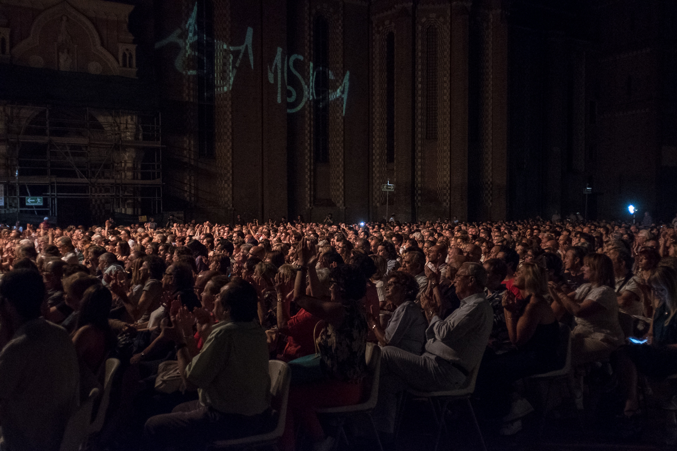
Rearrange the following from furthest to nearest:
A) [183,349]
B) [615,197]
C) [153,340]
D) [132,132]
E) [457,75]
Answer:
1. [615,197]
2. [457,75]
3. [132,132]
4. [153,340]
5. [183,349]

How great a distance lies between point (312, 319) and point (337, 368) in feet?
3.20

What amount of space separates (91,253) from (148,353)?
4651 mm

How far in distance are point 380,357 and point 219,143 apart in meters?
26.6

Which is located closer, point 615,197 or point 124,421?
point 124,421

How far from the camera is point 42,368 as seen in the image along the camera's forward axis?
3297mm

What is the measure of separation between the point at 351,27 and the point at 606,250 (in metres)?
27.9

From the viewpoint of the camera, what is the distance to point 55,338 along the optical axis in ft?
11.0

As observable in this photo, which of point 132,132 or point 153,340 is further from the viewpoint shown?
point 132,132

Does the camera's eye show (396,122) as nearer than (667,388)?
No

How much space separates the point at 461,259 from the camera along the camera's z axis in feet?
24.0

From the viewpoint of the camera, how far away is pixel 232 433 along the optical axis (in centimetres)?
386

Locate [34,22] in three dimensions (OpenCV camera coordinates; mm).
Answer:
(-12394, -8297, 25016)

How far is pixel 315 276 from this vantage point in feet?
16.4

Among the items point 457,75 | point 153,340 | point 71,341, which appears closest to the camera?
point 71,341

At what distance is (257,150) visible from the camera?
3064 centimetres

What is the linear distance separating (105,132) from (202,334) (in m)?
24.0

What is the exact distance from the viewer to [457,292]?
5.01 metres

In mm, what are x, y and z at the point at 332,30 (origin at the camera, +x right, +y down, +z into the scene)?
(-349, -10500, 33031)

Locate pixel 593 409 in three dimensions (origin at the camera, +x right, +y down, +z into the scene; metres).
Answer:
(2.57, 1.85, 6.18)

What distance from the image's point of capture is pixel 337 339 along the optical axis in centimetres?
429

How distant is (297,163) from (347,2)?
9.39m

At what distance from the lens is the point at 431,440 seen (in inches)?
211
